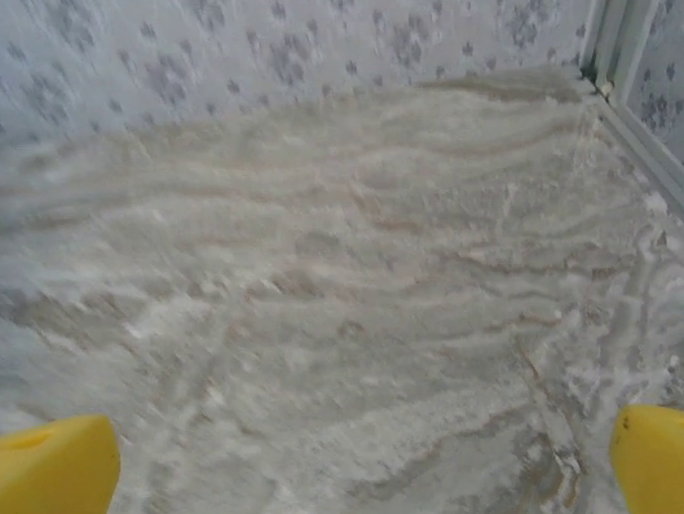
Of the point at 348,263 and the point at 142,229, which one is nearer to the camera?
the point at 348,263

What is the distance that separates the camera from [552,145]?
398 millimetres

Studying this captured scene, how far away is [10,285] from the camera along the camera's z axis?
1.208 feet

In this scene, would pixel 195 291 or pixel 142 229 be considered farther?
pixel 142 229

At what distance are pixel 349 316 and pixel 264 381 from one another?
6.4 centimetres

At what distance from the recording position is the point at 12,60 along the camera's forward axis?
445 mm

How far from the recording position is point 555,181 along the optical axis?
371mm

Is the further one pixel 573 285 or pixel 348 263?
pixel 348 263

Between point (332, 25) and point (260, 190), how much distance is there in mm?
174

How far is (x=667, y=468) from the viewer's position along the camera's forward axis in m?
0.078

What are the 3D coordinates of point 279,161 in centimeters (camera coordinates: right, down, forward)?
(-5.2, -8.1, 42.7)

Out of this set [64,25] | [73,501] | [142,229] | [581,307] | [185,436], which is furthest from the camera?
[64,25]

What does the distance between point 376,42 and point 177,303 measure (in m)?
0.302

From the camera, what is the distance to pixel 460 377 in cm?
28.0

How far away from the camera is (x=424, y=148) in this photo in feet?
1.361

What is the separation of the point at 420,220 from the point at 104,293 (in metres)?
0.227

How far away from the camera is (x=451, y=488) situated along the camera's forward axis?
242mm

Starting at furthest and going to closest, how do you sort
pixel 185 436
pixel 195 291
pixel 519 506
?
pixel 195 291, pixel 185 436, pixel 519 506

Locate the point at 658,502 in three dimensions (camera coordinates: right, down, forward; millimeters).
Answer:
(51, 40, 81)

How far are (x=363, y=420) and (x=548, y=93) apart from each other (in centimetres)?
34.1

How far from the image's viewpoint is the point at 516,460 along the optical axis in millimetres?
247

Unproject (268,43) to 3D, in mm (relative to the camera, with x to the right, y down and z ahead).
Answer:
(-67, -196, 458)

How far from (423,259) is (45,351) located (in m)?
0.249
